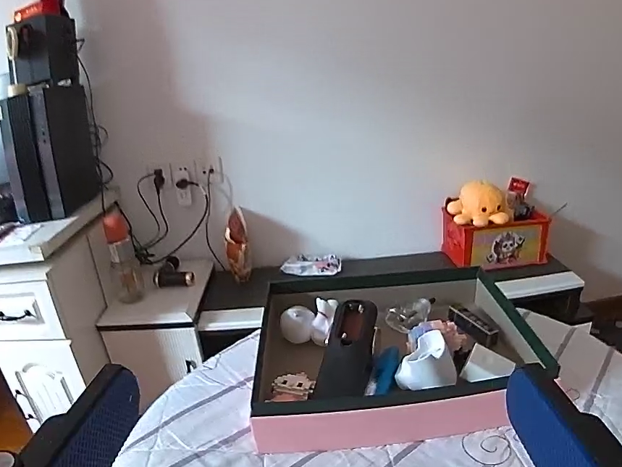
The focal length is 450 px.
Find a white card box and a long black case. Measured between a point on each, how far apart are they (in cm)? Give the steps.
White card box: pixel (486, 365), depth ≈ 40.2 cm
Long black case: pixel (346, 352), depth ≈ 42.1 cm
Offset across the image ≈ 13.7 cm
Depth offset = 42.1 - 40.2 = 1.9 cm
Total distance = √(offset across the image² + depth offset²) = √(13.7² + 1.9²) = 13.8 cm
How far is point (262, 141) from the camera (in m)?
1.392
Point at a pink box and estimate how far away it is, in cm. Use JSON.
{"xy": [373, 423], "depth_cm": 35.3}
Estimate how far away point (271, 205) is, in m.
1.459
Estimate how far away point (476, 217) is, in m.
1.308
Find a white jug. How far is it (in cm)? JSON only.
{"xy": [426, 368], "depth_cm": 38.7}
